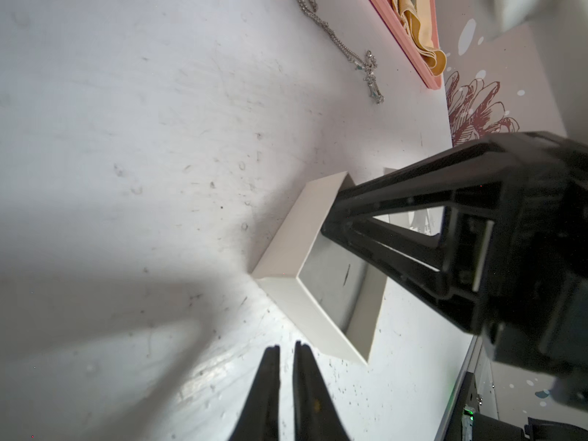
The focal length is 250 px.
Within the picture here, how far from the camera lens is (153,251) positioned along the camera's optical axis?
3.57 inches

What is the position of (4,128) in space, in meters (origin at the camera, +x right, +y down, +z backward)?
(-0.080, -0.024, -0.065)

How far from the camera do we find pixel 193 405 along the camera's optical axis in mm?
98

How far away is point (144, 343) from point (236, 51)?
131 mm

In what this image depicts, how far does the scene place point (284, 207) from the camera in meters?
0.143

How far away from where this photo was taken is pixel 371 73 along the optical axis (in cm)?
24.8

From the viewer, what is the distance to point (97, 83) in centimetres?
8.1

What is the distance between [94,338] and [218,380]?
0.052m

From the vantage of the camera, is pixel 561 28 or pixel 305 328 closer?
pixel 561 28

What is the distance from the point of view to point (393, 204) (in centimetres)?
10.8

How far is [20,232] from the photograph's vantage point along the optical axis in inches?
2.60

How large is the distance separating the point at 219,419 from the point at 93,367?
56 millimetres

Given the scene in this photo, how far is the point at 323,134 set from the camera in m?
0.180

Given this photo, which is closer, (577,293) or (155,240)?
(577,293)

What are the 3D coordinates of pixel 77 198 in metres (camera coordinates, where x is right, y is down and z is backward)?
(-0.068, -0.007, -0.075)

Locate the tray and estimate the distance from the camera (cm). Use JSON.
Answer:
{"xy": [406, 39], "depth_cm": 31.8}

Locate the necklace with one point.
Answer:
(369, 72)

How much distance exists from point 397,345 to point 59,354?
0.823ft

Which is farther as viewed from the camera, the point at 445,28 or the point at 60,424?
the point at 445,28
